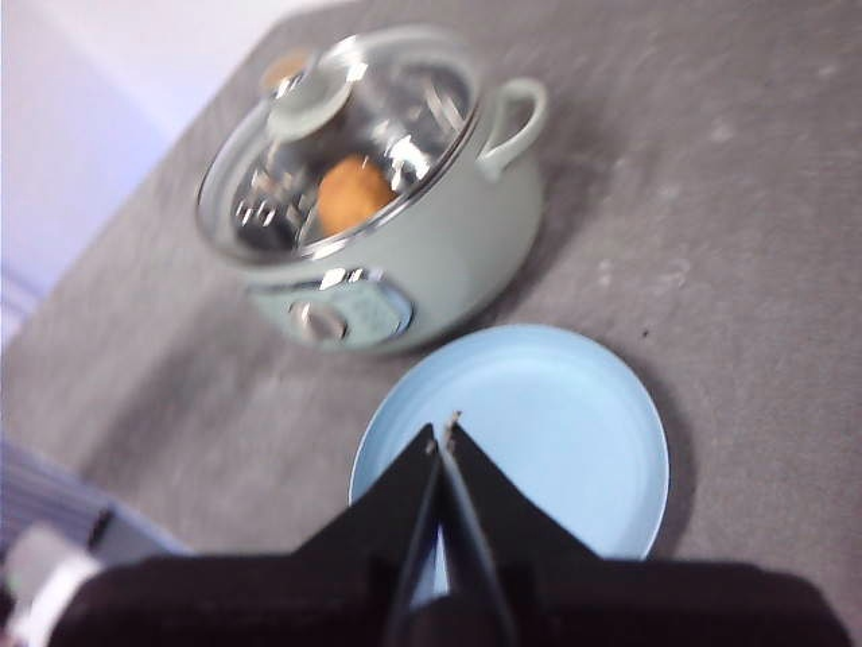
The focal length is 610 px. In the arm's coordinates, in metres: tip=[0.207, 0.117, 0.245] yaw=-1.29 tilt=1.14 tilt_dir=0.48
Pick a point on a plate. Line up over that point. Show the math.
Plate: at (552, 405)
Going straight down, the gripper lands: below the picture
Offset right in the picture ≈ -0.015 m
Offset up in the picture ≈ 0.152 m
Picture right, in the arm's axes = (cos(yaw), sin(yaw)) = (cos(-1.29), sin(-1.29)) = (0.277, -0.961)
Picture up, in the arm's axes = (-sin(yaw), cos(yaw)) = (0.961, 0.277)
Move = offset right · picture right + offset up · picture up = -0.015 · (0.277, -0.961) + 0.152 · (0.961, 0.277) = (0.142, 0.057) m
Target = tip + move = (0.207, 0.117) + (0.142, 0.057) = (0.349, 0.174) m
Length of the move = √(0.142² + 0.057²) = 0.153 m
Lined up before the move (within 0.02 m)? 0.153 ≥ 0.02, so no
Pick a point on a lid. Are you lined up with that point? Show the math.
Lid: at (357, 124)
Going straight down, the gripper lands: below the picture
Offset right in the picture ≈ -0.128 m
Offset up in the picture ≈ 0.396 m
Picture right, in the arm's axes = (cos(yaw), sin(yaw)) = (cos(-1.29), sin(-1.29)) = (0.277, -0.961)
Picture up, in the arm's axes = (-sin(yaw), cos(yaw)) = (0.961, 0.277)
Move = offset right · picture right + offset up · picture up = -0.128 · (0.277, -0.961) + 0.396 · (0.961, 0.277) = (0.345, 0.233) m
Target = tip + move = (0.207, 0.117) + (0.345, 0.233) = (0.552, 0.350) m
Length of the move = √(0.345² + 0.233²) = 0.416 m
Lined up (within 0.02 m)? 0.416 ≥ 0.02, so no
